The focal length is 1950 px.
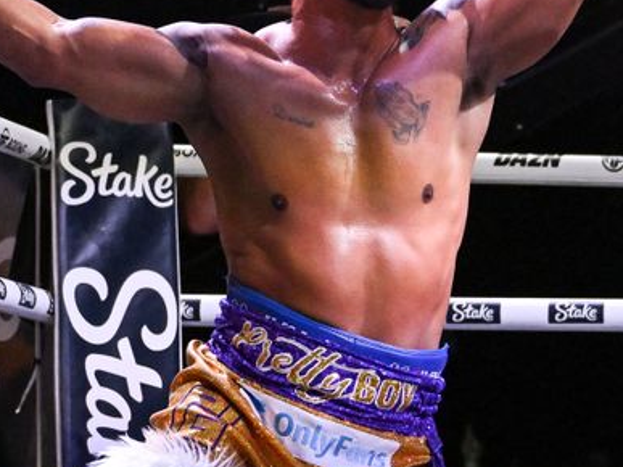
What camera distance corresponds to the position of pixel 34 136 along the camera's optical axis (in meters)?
3.38

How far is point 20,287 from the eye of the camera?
10.7 feet

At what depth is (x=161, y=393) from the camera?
11.0ft

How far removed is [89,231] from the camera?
11.1 ft

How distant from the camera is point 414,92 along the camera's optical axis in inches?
110

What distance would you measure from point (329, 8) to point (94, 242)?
2.39ft

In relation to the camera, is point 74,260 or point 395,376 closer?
point 395,376

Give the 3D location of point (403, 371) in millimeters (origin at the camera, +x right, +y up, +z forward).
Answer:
(125, -188, 2677)

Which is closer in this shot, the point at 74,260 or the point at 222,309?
the point at 222,309

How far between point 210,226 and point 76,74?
106cm

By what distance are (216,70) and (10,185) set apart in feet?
2.70

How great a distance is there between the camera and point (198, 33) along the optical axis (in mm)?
2795

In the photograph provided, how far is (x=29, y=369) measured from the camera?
11.3 ft

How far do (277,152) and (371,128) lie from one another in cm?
14

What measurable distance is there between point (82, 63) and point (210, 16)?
205 inches

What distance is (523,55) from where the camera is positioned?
9.58 ft

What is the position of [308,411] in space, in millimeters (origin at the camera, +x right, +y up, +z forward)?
(-5, -238, 2623)

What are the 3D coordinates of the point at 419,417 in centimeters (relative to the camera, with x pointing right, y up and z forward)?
(15, -26, 273)

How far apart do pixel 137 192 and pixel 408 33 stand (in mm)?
730

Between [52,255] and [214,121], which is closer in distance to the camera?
[214,121]

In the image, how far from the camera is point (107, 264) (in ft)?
11.0
